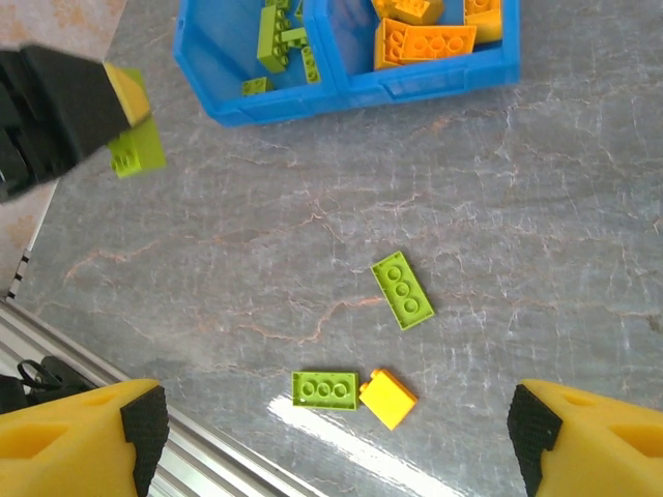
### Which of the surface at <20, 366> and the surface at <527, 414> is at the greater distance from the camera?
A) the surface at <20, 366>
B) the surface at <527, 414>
A) the surface at <20, 366>

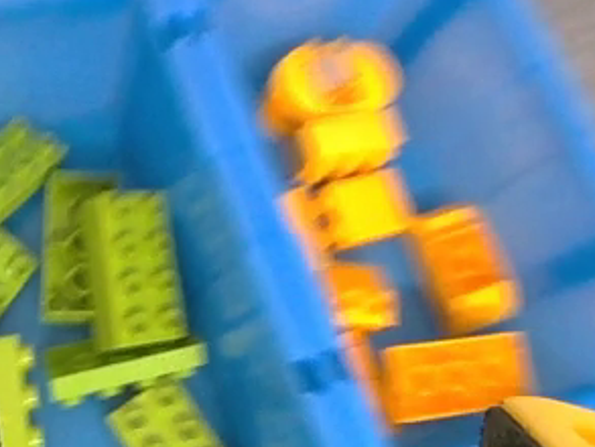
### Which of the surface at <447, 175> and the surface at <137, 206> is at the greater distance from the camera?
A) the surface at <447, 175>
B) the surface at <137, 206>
A) the surface at <447, 175>

